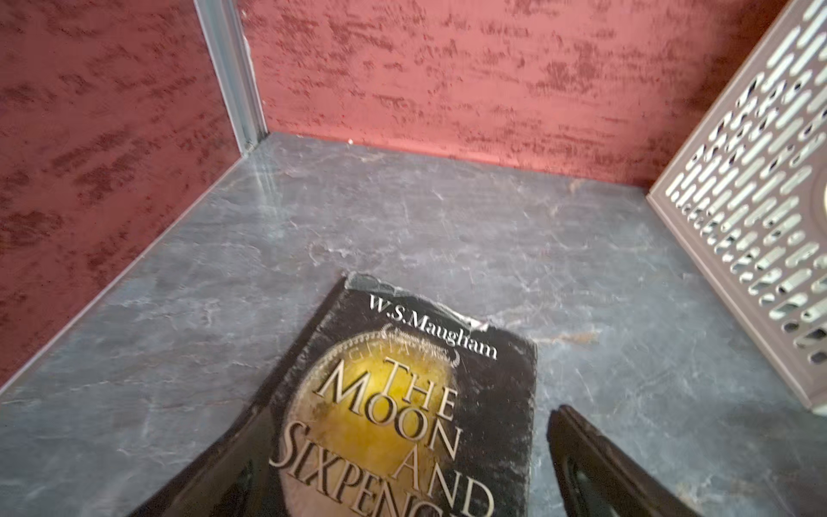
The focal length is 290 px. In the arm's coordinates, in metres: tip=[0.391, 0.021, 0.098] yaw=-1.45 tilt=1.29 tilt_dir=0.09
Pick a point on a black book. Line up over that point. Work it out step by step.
Black book: pixel (403, 403)
Where the gripper would land: (395, 475)
Error right in the image: about 0.003 m
Error up in the image: about 0.032 m
Image right, in the arm's axes = (cos(yaw), sin(yaw)) = (cos(-1.45), sin(-1.45)) = (0.121, -0.993)
Image up, in the arm's axes = (-sin(yaw), cos(yaw)) = (0.993, 0.121)
Move = error right * image right + error up * image up = 0.003 * (0.121, -0.993) + 0.032 * (0.993, 0.121) = (0.032, 0.001) m
Target = tip + move = (0.391, 0.021) + (0.032, 0.001) = (0.423, 0.022) m
Distance to move = sqrt(0.032^2 + 0.001^2) = 0.032 m
Lined up already (within 0.02 m)? 0.032 >= 0.02, so no
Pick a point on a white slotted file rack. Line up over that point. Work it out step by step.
White slotted file rack: pixel (738, 223)
Where the gripper would land: (395, 475)
Error right in the image: about 0.310 m
Error up in the image: about 0.179 m
Image right, in the arm's axes = (cos(yaw), sin(yaw)) = (cos(-1.45), sin(-1.45)) = (0.121, -0.993)
Image up, in the arm's axes = (-sin(yaw), cos(yaw)) = (0.993, 0.121)
Move = error right * image right + error up * image up = 0.310 * (0.121, -0.993) + 0.179 * (0.993, 0.121) = (0.215, -0.286) m
Target = tip + move = (0.391, 0.021) + (0.215, -0.286) = (0.606, -0.265) m
Distance to move = sqrt(0.215^2 + (-0.286)^2) = 0.358 m
Lined up already (within 0.02 m)? 0.358 >= 0.02, so no
